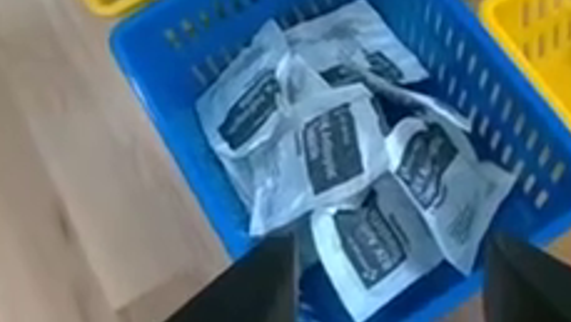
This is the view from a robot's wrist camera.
Centring the white packet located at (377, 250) horizontally in the frame: does it need to travel right or left?
[A] right [B] left
B
Is the white packet too wide to fit in the gripper, which opens to 3 centimeters?
[A] Yes [B] No
A
